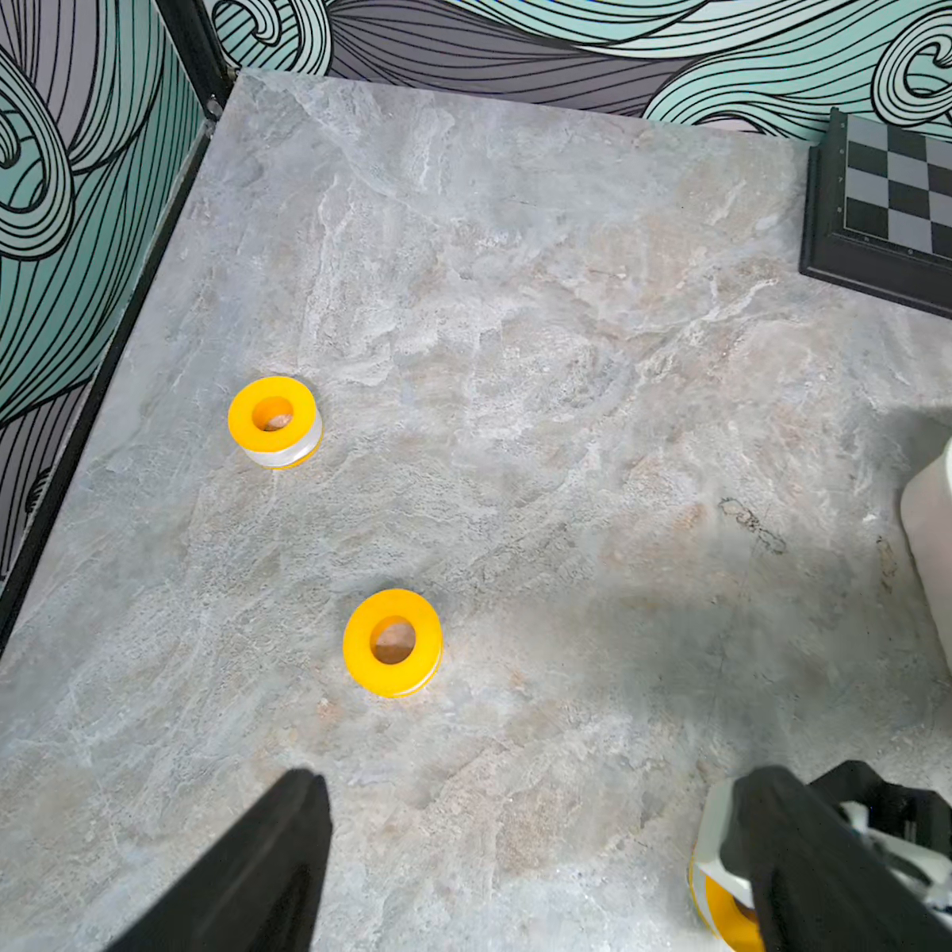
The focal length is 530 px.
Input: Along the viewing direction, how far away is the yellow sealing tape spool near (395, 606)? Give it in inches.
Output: 13.3in
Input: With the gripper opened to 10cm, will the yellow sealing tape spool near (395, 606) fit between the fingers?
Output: Yep
